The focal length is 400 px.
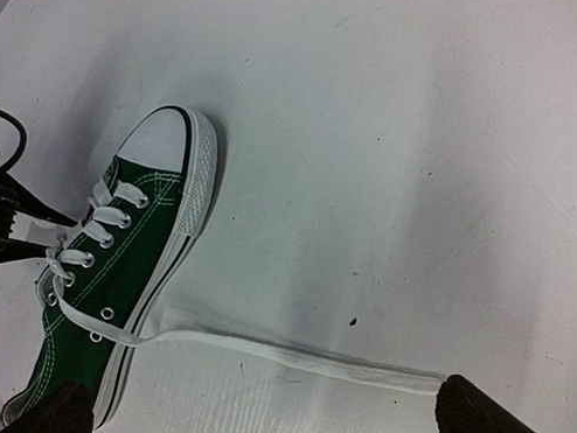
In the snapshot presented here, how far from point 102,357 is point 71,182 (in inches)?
7.04

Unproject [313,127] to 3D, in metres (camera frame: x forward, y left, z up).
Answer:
(0.277, -0.018, 0.062)

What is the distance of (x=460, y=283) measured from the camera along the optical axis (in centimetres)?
21.7

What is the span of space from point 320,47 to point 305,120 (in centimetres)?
6.9

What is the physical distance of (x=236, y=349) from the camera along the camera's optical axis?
24.4 cm

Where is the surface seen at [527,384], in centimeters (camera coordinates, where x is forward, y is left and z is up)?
(18.7, -13.5, -9.5)

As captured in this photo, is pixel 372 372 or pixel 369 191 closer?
pixel 372 372

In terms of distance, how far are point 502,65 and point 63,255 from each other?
0.324 meters

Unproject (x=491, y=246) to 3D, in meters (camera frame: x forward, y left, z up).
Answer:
(0.218, -0.120, -0.019)

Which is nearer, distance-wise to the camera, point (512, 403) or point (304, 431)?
point (512, 403)

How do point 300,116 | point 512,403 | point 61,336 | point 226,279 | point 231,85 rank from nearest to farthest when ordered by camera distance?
point 512,403 → point 61,336 → point 226,279 → point 300,116 → point 231,85

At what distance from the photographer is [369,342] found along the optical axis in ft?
0.730

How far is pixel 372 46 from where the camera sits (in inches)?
11.23

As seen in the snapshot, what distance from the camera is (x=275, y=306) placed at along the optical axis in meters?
0.246

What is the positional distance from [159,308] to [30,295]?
0.490ft

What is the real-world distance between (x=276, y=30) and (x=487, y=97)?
18.1cm

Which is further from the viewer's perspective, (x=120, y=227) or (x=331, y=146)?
(x=331, y=146)

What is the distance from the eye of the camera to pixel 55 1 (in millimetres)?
489

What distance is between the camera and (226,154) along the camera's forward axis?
292 millimetres

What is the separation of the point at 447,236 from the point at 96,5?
1.626ft

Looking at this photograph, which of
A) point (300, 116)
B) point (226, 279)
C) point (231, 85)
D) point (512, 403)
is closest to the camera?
point (512, 403)

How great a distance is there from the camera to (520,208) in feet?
0.717

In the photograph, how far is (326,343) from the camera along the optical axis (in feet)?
0.752
